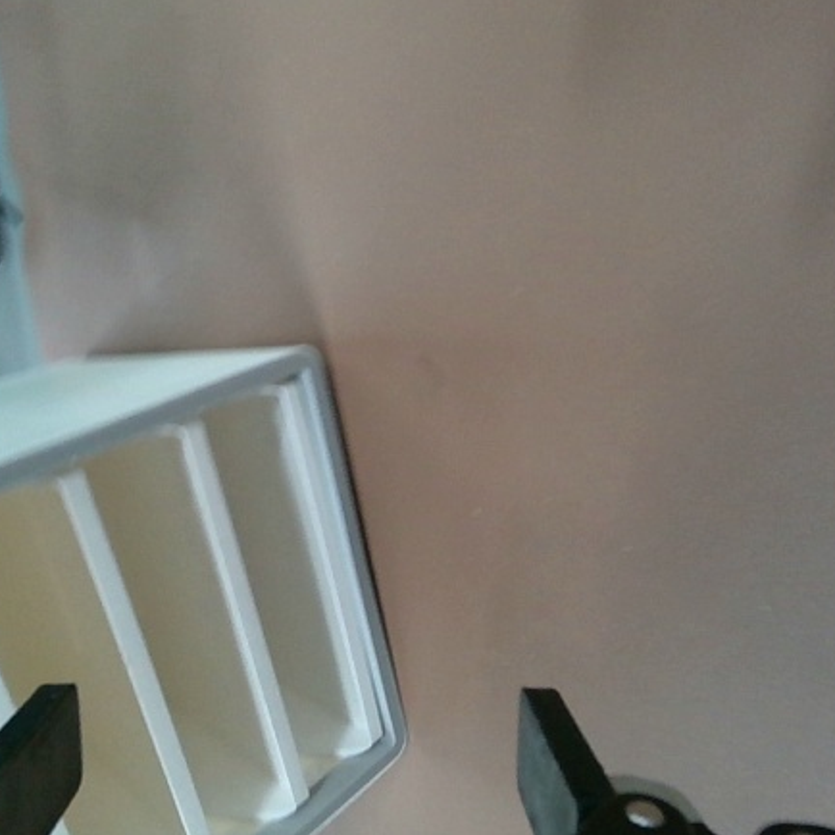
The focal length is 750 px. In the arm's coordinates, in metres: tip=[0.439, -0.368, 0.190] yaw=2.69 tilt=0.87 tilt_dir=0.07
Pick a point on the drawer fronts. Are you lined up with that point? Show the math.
Drawer fronts: pixel (208, 614)
Where the gripper would land if lowered vertically: (683, 435)
Error right in the image ≈ -0.198 m
Error up in the image ≈ -0.143 m
Image right, in the arm's axes = (cos(yaw), sin(yaw)) = (cos(2.69), sin(2.69)) = (-0.900, 0.436)
Image up, in the arm's axes = (-sin(yaw), cos(yaw)) = (-0.436, -0.900)
Move = error right · image right + error up · image up = -0.198 · (-0.900, 0.436) + (-0.143) · (-0.436, -0.900) = (0.241, 0.042) m
Goal = tip + move = (0.439, -0.368) + (0.241, 0.042) = (0.680, -0.326) m
Length of the move = √(0.241² + 0.042²) = 0.245 m
Lined up (within 0.02 m)? 0.245 ≥ 0.02, so no
